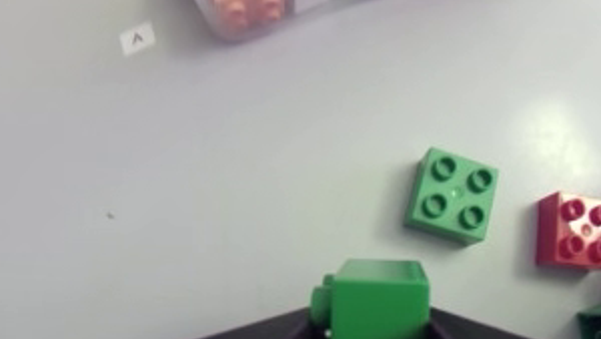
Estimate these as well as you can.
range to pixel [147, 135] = 20.6 centimetres
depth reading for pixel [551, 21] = 21.9 centimetres
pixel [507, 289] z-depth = 18.0 centimetres
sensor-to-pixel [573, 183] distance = 19.2 centimetres
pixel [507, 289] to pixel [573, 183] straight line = 6.4 centimetres
